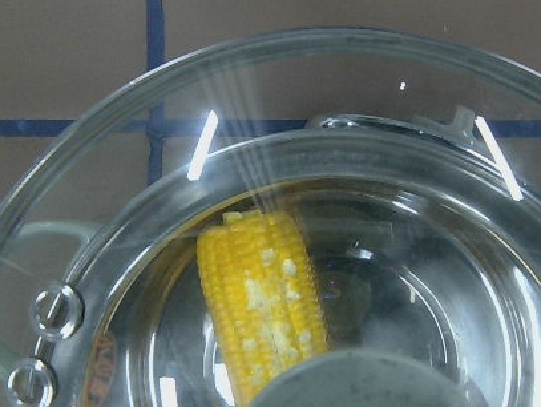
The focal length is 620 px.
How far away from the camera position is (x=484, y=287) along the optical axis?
0.830 feet

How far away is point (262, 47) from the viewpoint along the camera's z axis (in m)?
0.197

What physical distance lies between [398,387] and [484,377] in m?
0.139

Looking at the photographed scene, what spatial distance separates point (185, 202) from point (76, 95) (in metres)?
0.171

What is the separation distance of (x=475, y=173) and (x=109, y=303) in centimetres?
14.2

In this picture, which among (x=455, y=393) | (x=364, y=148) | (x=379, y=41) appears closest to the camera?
(x=455, y=393)

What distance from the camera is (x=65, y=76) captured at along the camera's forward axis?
36.6 cm

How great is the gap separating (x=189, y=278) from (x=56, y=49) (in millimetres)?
180

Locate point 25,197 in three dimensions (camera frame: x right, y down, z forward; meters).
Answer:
(-0.076, -0.002, 0.199)

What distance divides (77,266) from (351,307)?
0.132 metres

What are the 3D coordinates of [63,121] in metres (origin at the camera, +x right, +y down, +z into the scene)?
(-0.119, -0.047, 0.367)

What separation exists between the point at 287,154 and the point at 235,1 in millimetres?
165

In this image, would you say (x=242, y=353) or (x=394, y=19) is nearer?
(x=242, y=353)

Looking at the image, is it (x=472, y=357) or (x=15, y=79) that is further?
(x=15, y=79)

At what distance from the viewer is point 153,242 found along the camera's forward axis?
231 millimetres

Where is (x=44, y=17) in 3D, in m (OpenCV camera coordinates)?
(-0.127, -0.105, 0.365)

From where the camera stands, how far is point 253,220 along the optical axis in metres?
0.253

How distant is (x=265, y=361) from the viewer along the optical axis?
27.2 centimetres

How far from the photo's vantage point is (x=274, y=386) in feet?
0.509

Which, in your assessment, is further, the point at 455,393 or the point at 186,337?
the point at 186,337

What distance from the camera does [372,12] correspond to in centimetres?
35.1

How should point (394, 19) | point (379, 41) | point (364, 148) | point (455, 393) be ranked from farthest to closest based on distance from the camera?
point (394, 19), point (364, 148), point (379, 41), point (455, 393)

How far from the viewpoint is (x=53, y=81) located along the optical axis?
1.202 ft
